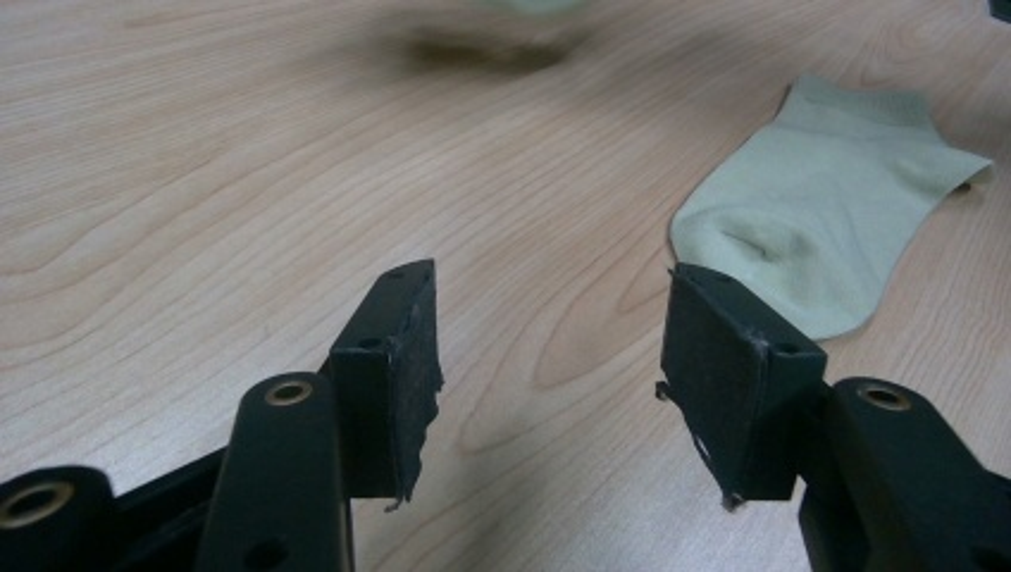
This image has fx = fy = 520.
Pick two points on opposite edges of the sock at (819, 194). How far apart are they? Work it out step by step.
Physical span ≈ 7.7 cm
Opposite edges: (752, 138), (896, 259)
Span in the image = √((896 - 752)² + (259 - 138)²) = 188 px
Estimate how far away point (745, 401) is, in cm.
7.6
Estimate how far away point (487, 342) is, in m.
0.151
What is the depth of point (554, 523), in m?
0.125
